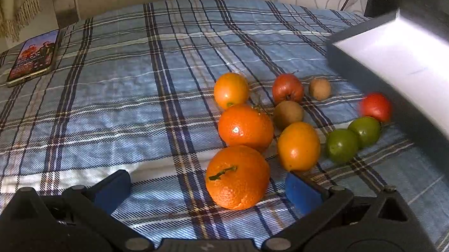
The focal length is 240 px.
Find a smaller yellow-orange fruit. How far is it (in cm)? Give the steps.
Position in the image: (231, 89)
Opposite edges: (213, 95), (248, 84)
Size in pixels = √((248 - 213)² + (95 - 84)²) = 37 px
Real size ≈ 3.1 cm
Distance from the camera = focal length × real size / size in pixels = 240 × 3.1 / 37 = 20.1 cm
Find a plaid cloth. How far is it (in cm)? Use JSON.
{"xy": [132, 97], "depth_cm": 21.9}
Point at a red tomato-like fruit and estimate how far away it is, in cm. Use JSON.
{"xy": [375, 106], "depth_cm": 17.7}
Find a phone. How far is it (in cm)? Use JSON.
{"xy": [34, 56], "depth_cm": 28.1}
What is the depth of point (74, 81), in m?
0.238
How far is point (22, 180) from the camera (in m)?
0.141
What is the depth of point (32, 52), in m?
0.292
